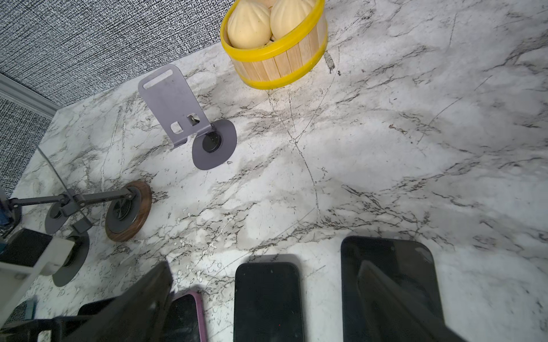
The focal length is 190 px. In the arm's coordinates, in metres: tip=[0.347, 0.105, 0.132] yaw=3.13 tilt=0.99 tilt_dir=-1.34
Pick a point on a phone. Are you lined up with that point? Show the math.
Phone: pixel (267, 283)
Where the gripper would land if lowered straight down: (309, 274)
Gap right in the picture ≈ -0.043 m
Gap up in the picture ≈ -0.007 m
Picture right, in the arm's axes = (cos(yaw), sin(yaw)) = (cos(3.13), sin(3.13)) = (-1.000, 0.012)
Picture up, in the arm's axes = (-sin(yaw), cos(yaw)) = (-0.012, -1.000)
Move = gap right × picture right + gap up × picture up = -0.043 × (-1.000, 0.012) + (-0.007) × (-0.012, -1.000) = (0.043, 0.006) m
New position = tip + move = (0.347, 0.105) + (0.043, 0.006) = (0.390, 0.111) m
Length of the move = √(0.043² + 0.006²) = 0.043 m
Lined up (within 0.02 m)? 0.043 ≥ 0.02, so no
